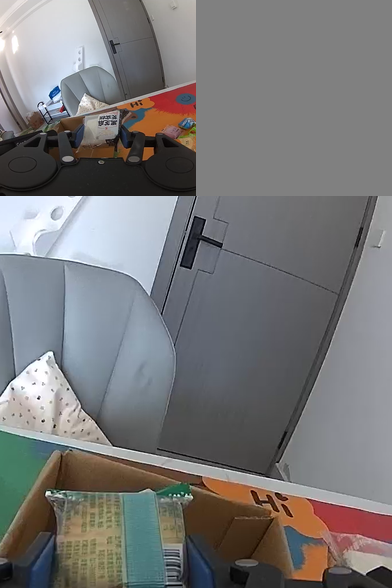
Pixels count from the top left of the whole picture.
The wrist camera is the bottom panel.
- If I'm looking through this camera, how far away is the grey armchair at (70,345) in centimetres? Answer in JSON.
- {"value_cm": 85.1}
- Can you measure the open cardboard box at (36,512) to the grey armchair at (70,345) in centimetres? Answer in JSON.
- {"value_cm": 68.5}
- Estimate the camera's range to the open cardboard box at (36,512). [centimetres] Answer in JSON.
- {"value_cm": 20.8}
